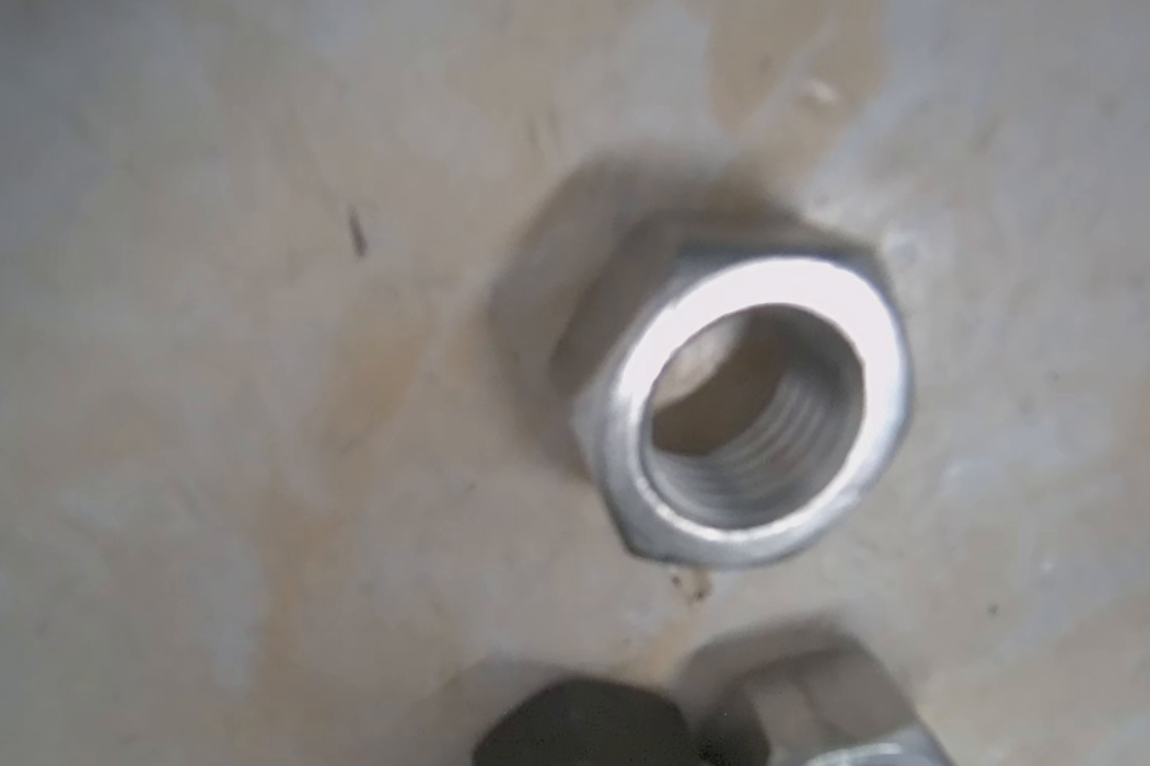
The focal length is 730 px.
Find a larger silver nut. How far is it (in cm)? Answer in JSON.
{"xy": [732, 358], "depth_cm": 6.2}
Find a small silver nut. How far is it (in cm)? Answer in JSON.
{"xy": [841, 728], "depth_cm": 7.2}
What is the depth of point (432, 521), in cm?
6.9
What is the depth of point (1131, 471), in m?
0.07
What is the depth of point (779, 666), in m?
0.08
